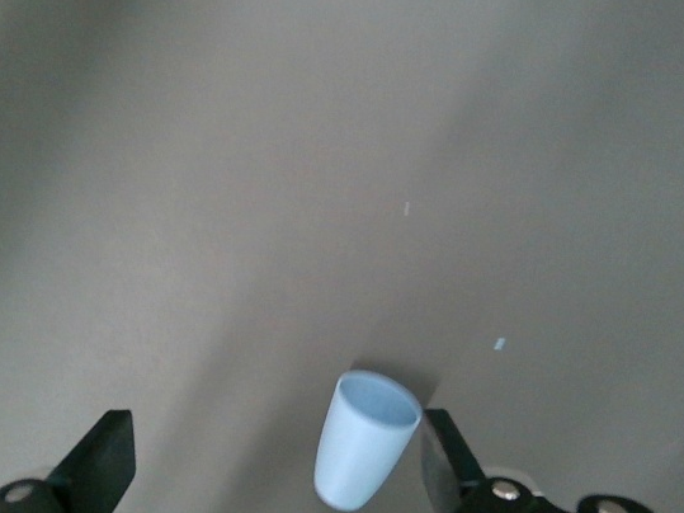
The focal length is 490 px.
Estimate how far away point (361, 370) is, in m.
0.469
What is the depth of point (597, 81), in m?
0.407
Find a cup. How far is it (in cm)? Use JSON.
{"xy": [352, 429], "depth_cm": 40.2}
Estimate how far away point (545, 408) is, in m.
0.465
